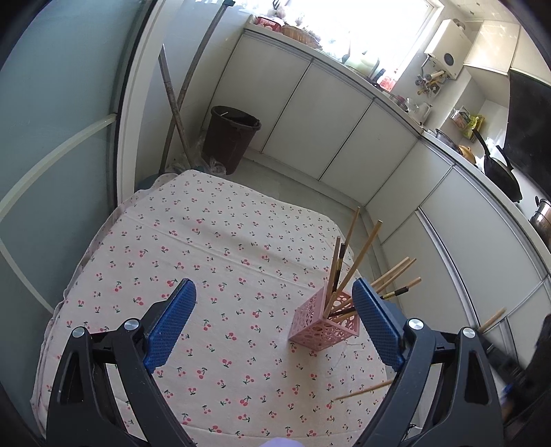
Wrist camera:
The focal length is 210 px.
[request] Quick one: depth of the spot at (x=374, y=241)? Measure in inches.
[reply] 48.9 inches
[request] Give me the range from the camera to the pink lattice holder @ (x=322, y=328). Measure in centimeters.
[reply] 29.0 centimeters
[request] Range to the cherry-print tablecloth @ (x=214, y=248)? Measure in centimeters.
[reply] 40.2 centimeters
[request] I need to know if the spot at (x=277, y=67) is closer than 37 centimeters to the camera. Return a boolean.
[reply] False
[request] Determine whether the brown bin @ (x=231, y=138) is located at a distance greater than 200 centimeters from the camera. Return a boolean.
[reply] False
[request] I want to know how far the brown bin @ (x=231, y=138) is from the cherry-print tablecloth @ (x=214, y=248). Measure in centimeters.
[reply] 66.8 centimeters
